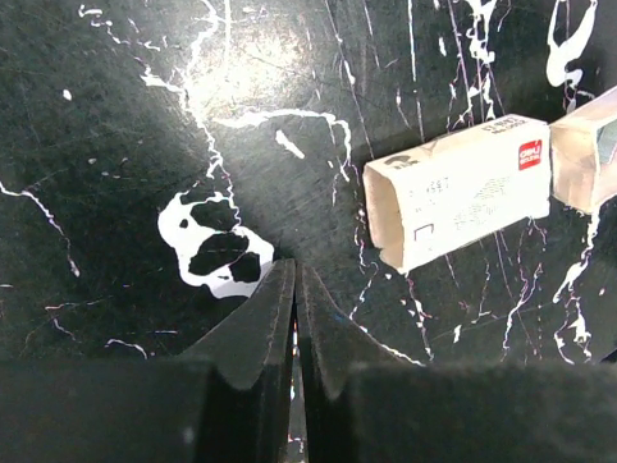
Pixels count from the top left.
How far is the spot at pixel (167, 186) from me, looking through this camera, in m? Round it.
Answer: About 0.12 metres from the camera.
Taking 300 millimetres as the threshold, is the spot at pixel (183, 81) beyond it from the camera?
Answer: no
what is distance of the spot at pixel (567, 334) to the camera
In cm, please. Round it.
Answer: Depth: 24 centimetres.
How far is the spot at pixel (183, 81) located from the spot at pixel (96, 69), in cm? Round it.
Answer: Around 2 centimetres.
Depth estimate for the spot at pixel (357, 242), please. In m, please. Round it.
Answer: The depth is 0.16 metres.
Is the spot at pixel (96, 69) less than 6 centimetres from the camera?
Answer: no
